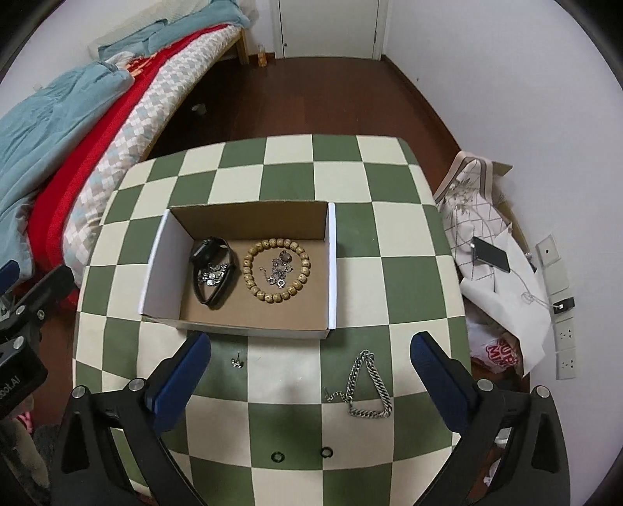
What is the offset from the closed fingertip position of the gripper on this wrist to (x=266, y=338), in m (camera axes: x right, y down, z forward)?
(-0.048, 0.042, 0.114)

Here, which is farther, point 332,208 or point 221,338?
point 221,338

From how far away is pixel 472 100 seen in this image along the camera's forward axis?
69.7 cm

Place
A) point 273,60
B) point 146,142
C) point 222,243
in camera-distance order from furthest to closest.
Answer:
point 273,60
point 146,142
point 222,243

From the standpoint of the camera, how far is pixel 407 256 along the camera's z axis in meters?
0.279

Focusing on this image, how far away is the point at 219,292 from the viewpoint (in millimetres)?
252

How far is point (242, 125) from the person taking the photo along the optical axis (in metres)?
1.078

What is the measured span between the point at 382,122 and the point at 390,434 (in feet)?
4.348

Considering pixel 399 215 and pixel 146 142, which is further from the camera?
pixel 146 142

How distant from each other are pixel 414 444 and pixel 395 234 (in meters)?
0.258

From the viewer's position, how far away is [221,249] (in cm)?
28.2

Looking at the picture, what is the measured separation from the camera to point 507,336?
44.3 cm

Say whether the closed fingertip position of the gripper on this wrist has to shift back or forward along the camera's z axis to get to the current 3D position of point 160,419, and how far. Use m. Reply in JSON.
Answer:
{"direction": "back", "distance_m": 0.073}

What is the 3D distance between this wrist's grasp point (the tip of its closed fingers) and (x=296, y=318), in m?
0.125

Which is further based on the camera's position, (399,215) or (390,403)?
(399,215)

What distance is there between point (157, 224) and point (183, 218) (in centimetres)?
10.5

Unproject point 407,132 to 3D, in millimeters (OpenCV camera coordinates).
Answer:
(513, -701, 1058)

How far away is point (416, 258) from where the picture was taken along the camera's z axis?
10.93 inches

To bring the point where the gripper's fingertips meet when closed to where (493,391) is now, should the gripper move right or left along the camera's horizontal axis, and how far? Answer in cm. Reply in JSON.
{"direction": "right", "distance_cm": 6.2}

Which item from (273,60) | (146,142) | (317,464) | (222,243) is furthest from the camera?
(273,60)

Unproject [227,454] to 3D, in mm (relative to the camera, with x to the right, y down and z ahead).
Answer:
(-90, 207, 190)

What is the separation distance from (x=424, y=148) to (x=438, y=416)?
3.887ft

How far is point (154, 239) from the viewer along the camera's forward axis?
0.295 m

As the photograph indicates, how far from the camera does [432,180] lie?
91.9 cm

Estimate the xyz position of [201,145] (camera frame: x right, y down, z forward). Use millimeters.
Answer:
(-556, -609, 1027)

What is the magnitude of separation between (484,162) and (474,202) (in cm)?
14.2

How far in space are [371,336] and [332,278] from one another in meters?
0.095
